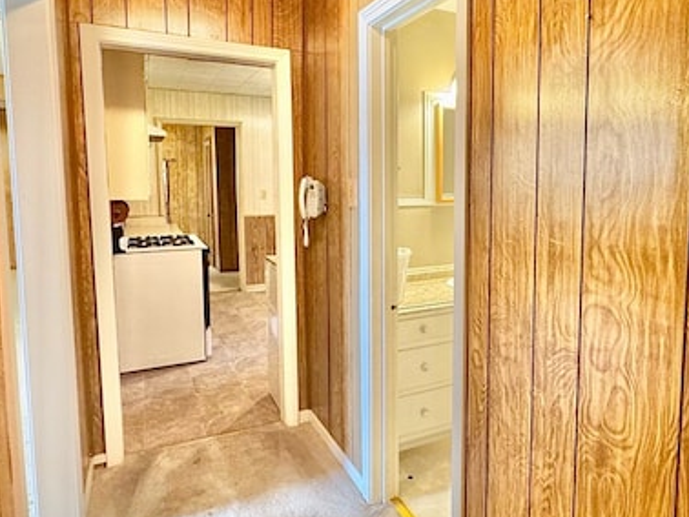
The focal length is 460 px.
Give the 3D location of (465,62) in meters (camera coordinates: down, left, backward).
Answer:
(-0.58, -0.36, -1.25)

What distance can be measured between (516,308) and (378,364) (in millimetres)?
934

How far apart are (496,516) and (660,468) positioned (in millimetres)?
597

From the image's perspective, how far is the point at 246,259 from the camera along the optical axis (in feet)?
19.8

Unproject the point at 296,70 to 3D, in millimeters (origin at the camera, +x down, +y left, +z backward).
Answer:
(-1082, 268, -2481)

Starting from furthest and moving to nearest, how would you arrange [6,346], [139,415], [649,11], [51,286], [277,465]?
[139,415]
[277,465]
[51,286]
[6,346]
[649,11]

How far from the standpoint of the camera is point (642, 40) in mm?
791

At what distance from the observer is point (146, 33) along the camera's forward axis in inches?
85.2

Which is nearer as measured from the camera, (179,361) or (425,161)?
(425,161)

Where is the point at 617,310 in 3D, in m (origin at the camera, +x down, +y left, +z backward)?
(0.10, -0.56, -0.93)

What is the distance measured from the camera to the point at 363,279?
204 cm

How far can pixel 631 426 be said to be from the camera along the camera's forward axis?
36.7 inches

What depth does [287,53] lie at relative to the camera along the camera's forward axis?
7.97ft

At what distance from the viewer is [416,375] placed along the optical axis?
7.97 feet

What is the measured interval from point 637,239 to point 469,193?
20.8 inches

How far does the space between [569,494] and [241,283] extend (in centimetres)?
537

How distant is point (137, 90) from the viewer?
9.71 feet

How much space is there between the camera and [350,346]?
225 cm

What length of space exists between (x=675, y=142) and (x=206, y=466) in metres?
2.47

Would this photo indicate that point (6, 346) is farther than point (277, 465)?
No

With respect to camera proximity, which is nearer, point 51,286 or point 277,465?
point 51,286

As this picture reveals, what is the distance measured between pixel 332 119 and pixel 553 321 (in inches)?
59.5

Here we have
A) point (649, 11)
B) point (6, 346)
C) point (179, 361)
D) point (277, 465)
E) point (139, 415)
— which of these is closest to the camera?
point (649, 11)
